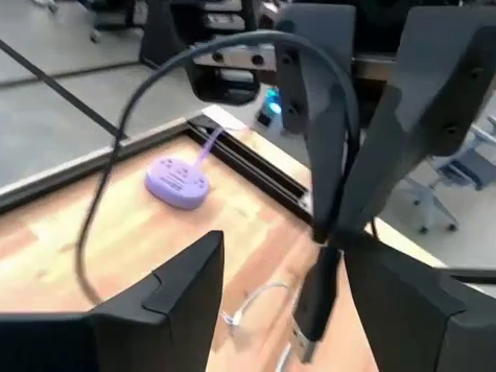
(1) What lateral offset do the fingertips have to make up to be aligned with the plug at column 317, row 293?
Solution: Right: 1.2 cm
